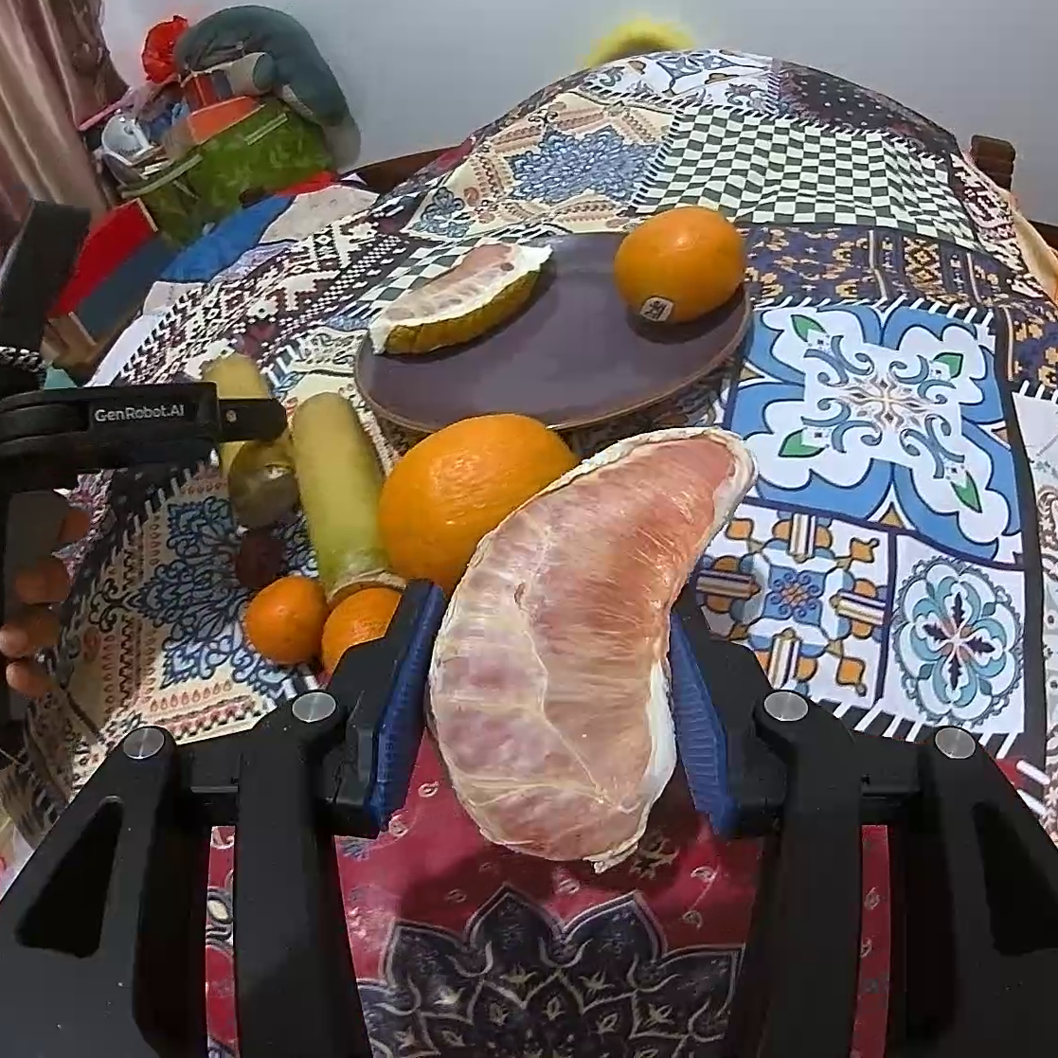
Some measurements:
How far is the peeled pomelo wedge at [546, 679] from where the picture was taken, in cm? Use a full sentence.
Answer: From the lens, the peeled pomelo wedge at [546, 679] is about 9.1 cm away.
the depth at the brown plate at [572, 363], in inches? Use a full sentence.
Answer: The camera is separated from the brown plate at [572, 363] by 10.7 in.
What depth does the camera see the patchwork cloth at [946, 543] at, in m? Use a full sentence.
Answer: The camera is separated from the patchwork cloth at [946, 543] by 0.175 m.
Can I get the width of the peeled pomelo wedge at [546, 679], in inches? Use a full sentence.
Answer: Measured across, the peeled pomelo wedge at [546, 679] comes to 1.5 in.
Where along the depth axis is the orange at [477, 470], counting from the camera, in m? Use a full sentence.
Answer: The distance between the lens and the orange at [477, 470] is 0.164 m.
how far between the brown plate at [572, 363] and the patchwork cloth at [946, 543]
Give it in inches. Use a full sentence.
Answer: The distance from the brown plate at [572, 363] to the patchwork cloth at [946, 543] is 7.1 in.
